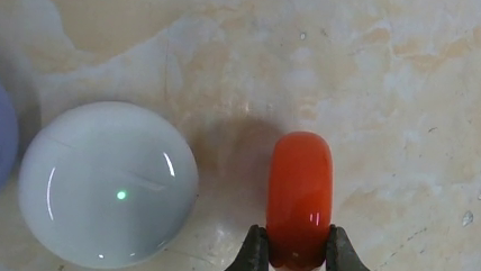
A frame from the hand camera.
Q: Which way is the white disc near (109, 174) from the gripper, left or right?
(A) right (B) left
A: (B)
